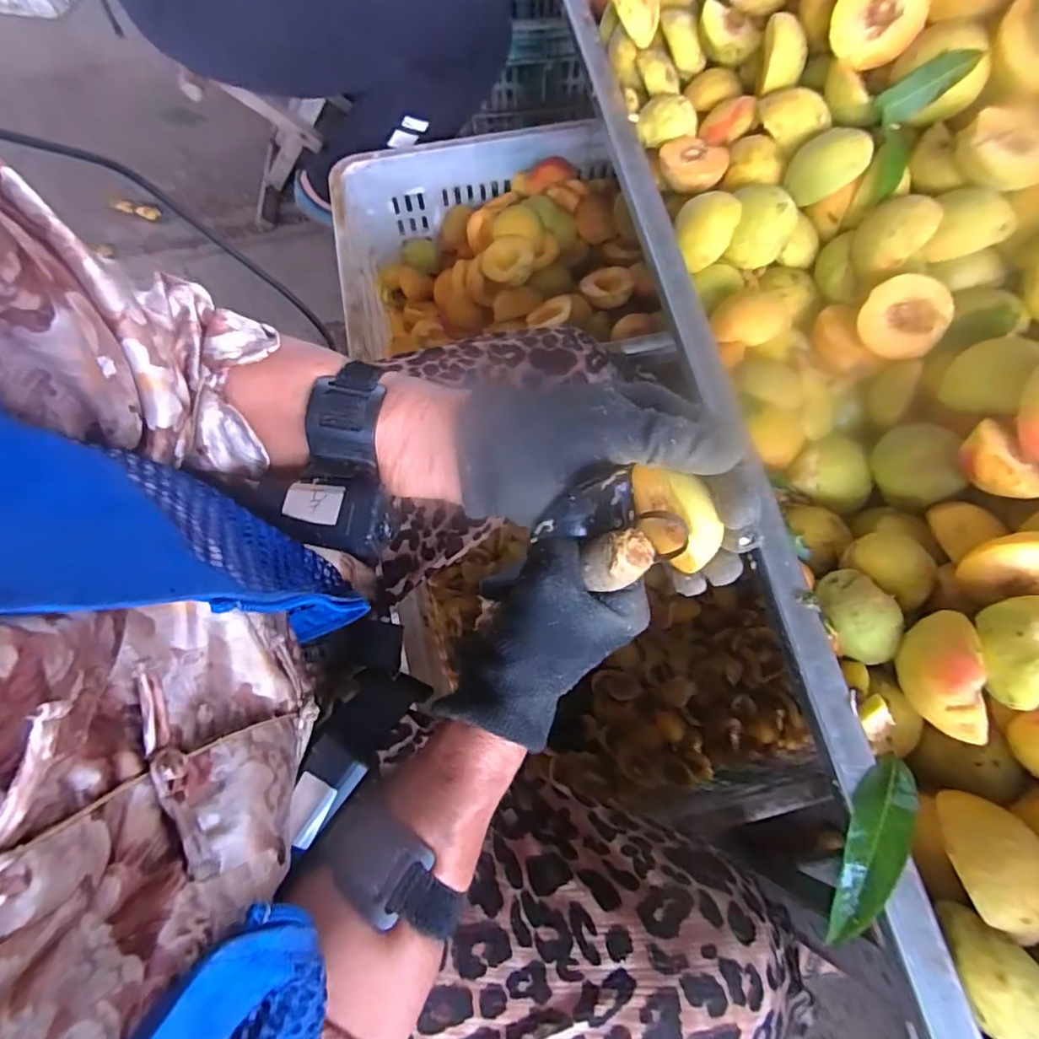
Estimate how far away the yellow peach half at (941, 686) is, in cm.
28.0
